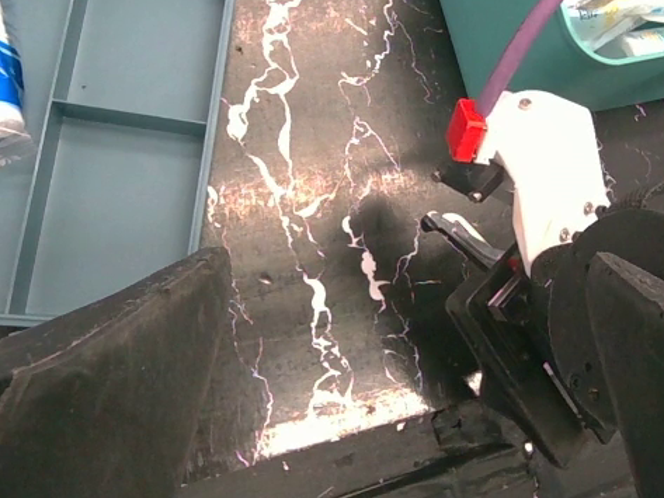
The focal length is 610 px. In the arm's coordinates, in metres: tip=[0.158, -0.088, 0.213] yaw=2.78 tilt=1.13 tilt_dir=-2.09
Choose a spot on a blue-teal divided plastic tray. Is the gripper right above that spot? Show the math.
Blue-teal divided plastic tray: pixel (3, 249)
Spot straight below the gripper: (291, 301)
Offset right in the image ~ -0.142 m
Offset up in the image ~ 0.022 m
Image right, in the arm's axes = (cos(yaw), sin(yaw)) = (cos(2.78), sin(2.78)) = (-0.935, 0.354)
Image up, in the arm's axes = (-sin(yaw), cos(yaw)) = (-0.354, -0.935)
Move = offset right * image right + offset up * image up = -0.142 * (-0.935, 0.354) + 0.022 * (-0.354, -0.935) = (0.125, -0.071) m
New position = tip + move = (0.158, -0.088) + (0.125, -0.071) = (0.283, -0.159) m
Length of the move = sqrt(0.125**2 + (-0.071)**2) = 0.144 m
Lined up (within 0.02 m)? 0.144 >= 0.02, so no
